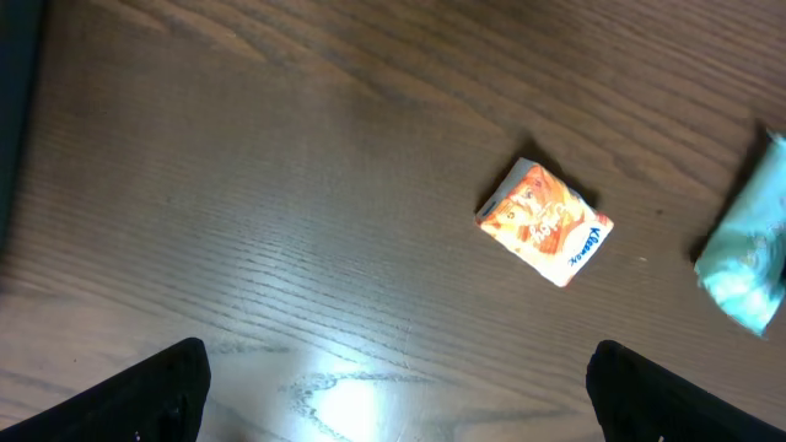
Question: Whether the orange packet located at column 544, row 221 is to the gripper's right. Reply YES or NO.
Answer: YES

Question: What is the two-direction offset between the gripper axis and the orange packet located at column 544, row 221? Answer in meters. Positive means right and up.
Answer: [0.092, -0.037]

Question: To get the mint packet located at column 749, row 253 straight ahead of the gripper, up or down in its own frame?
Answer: down

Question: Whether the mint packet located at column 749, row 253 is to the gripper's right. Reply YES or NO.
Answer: YES

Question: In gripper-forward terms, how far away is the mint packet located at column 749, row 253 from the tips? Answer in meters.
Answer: 0.171

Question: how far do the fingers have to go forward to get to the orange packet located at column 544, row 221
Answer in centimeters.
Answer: 15.2

